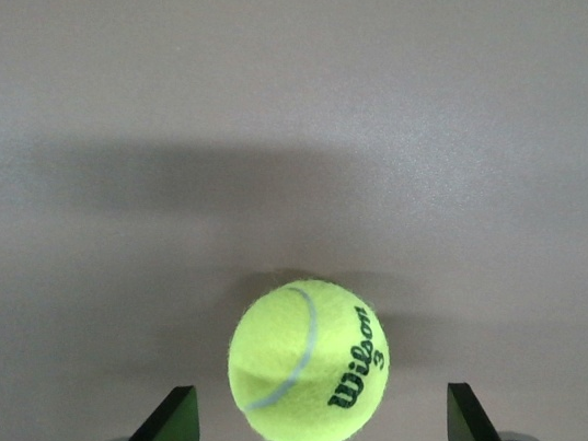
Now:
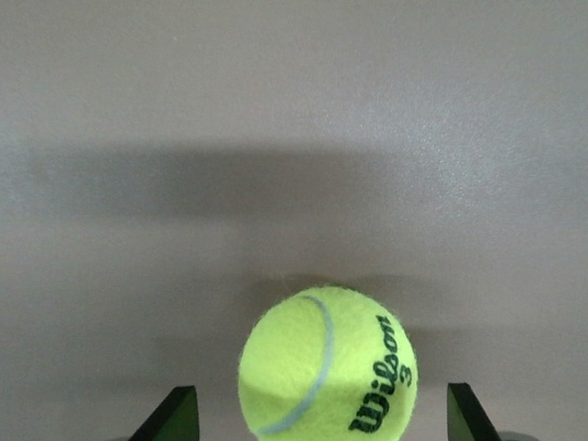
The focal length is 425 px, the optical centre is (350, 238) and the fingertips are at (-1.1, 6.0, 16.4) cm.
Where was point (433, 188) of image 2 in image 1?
[408, 195]
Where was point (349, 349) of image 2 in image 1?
[330, 335]
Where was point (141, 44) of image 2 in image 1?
[146, 51]
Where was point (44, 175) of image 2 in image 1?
[47, 168]
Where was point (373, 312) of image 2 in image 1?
[352, 303]
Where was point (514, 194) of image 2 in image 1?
[480, 202]
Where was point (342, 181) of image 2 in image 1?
[326, 184]
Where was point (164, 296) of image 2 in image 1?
[159, 285]
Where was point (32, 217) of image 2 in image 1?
[33, 207]
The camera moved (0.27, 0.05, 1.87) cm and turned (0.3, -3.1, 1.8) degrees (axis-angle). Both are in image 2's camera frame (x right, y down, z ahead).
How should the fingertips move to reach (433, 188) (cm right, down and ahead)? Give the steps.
In image 1: (408, 195)
Lens distortion: small
Without the rotation = (408, 195) rotated by (-0.3, 3.1, -1.8) degrees = (430, 195)
Shift in y = 195 − 188 = 7 px, too small to triangulate
Estimated depth ≈ 18.5 cm
Right of the camera = (x − centre x) × depth / focal length = (433 − 350) × 18.5 / 425 = 3.6 cm
Down from the camera = (y − centre y) × depth / focal length = (188 − 238) × 18.5 / 425 = -2.2 cm
Offset = (right, down, depth) − fingertips = (3.6, -2.2, 18.5) − (-1.1, 6.0, 16.4) = (4.7, -8.2, 2.1) cm
Between the fingers? no
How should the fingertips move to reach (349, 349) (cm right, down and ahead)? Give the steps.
In image 1: (330, 335)
Lens distortion: small
Without the rotation = (330, 335) rotated by (-0.3, 3.1, -1.8) degrees = (356, 337)
Shift in y = 337 − 349 = -12 px
Pixels from centre = 337 − 238 = 99 px
Depth = (focal length × move down − pixels from centre × move ahead) / shift = (425 × 0.05 − 99 × 1.87) / (-12) = (21.25 − 185.13) / (-12) = -163.88 / (-12) = 13.7 cm
Right of the camera = (x − centre x) × depth / focal length = (349 − 350) × 13.7 / 425 = 0.0 cm
Down from the camera = (y − centre y) × depth / focal length = (349 − 238) × 13.7 / 425 = 3.6 cm
Offset = (right, down, depth) − fingertips = (0.0, 3.6, 13.7) − (-1.1, 6.0, 16.4) = (1.1, -2.4, -2.7) cm
Between the fingers? no
